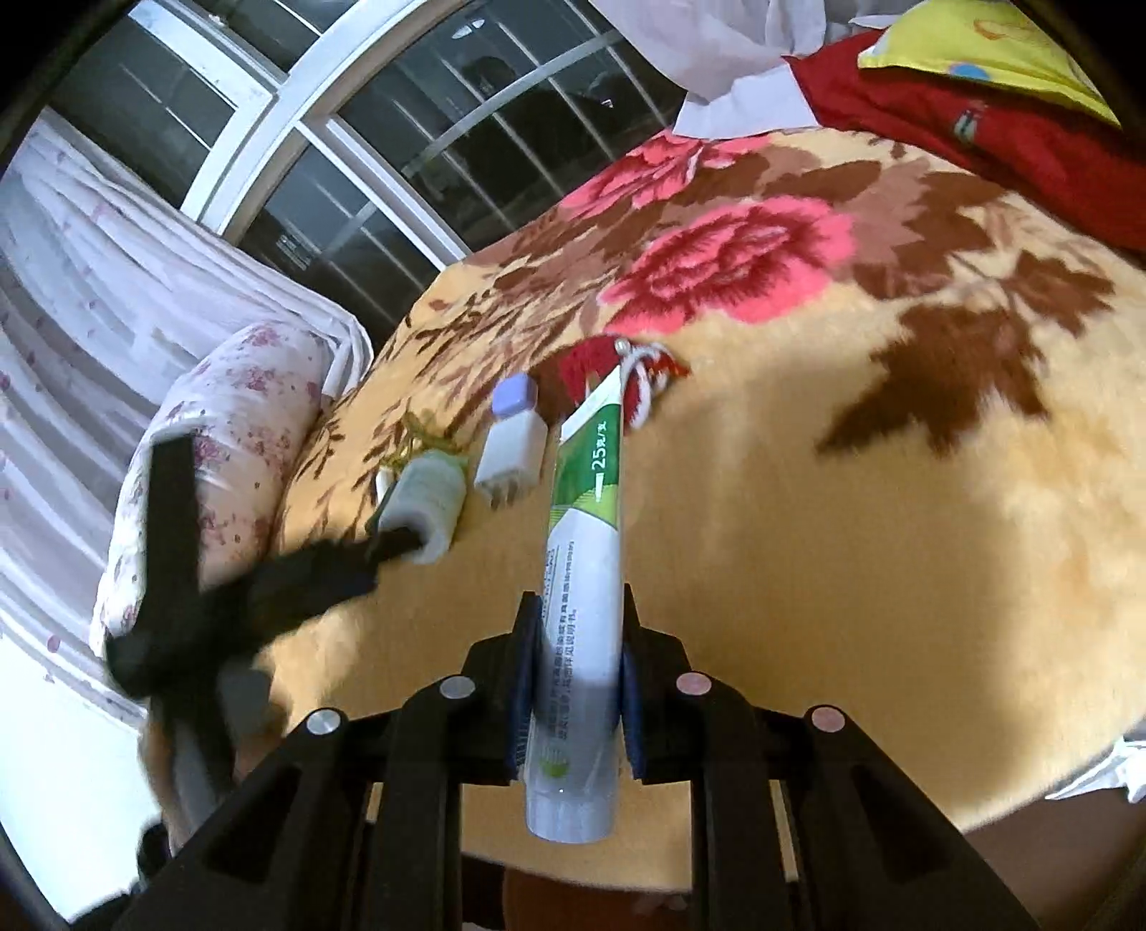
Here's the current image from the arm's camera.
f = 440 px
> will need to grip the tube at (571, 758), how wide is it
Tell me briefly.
Roughly 21 mm.
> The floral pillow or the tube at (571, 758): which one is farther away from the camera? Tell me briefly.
I think the floral pillow.
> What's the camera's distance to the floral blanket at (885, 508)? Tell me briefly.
104 mm from the camera.
